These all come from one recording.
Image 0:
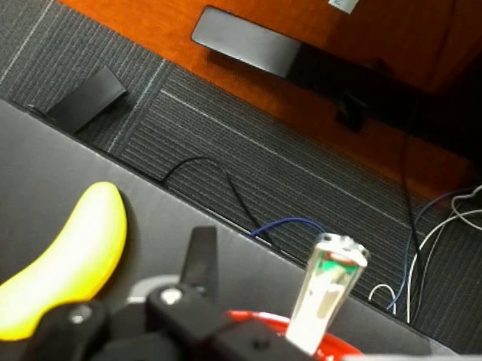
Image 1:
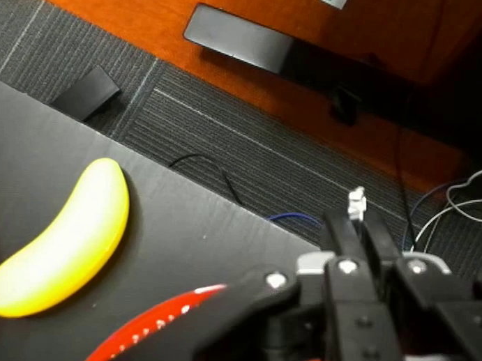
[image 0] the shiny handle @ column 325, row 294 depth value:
0.156 m
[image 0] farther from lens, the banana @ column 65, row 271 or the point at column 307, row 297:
the banana @ column 65, row 271
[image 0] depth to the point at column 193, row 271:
0.128 m
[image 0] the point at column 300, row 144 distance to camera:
1.049 m
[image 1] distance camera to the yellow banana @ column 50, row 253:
0.233 m
